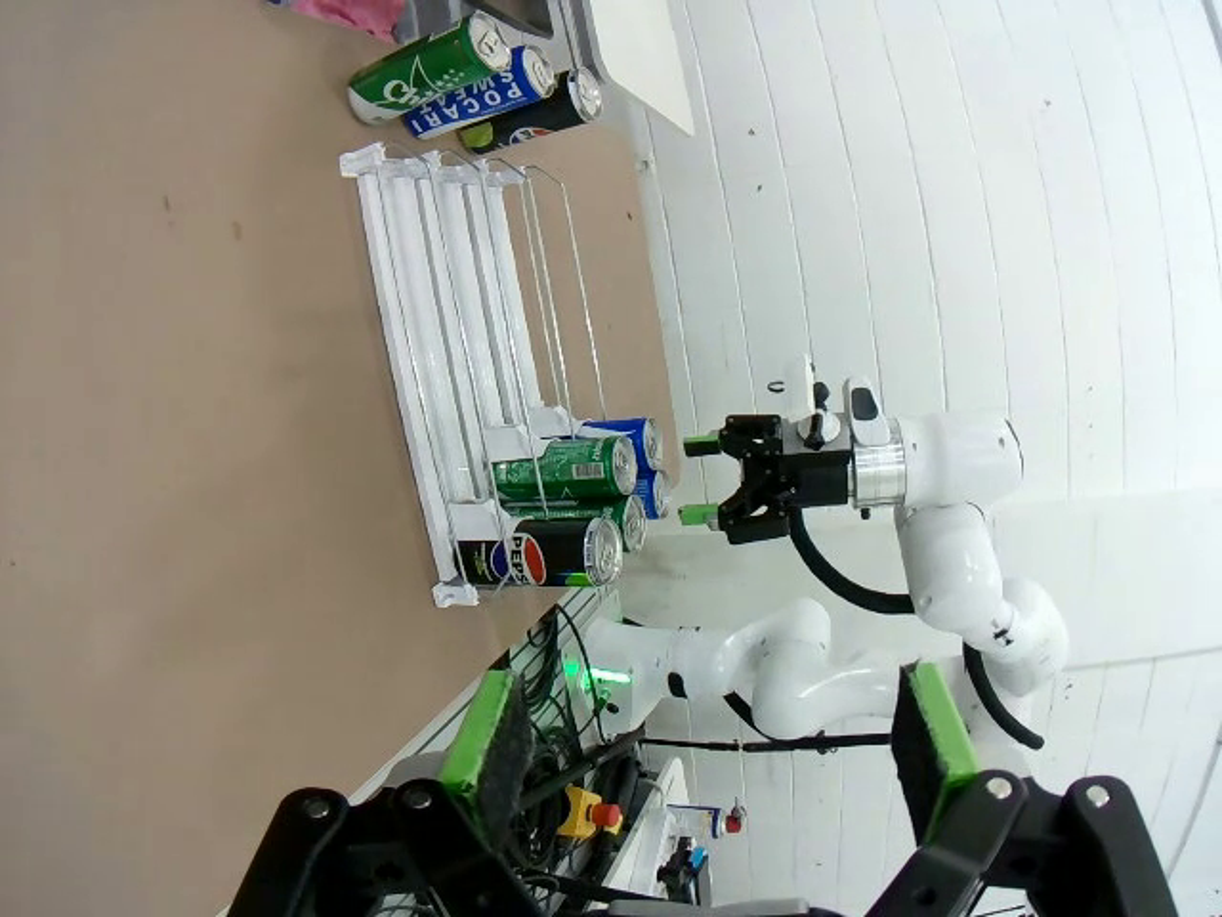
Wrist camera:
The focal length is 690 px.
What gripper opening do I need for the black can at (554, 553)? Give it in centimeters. Approximately 5.2 cm.
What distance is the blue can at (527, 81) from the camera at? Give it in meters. Approximately 0.533 m.
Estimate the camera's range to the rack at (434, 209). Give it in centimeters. Approximately 57.3 cm.
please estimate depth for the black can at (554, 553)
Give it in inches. Approximately 20.9 in.
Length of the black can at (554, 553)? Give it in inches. Approximately 5.5 in.
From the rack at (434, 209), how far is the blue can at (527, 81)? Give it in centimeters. Approximately 14.1 cm.
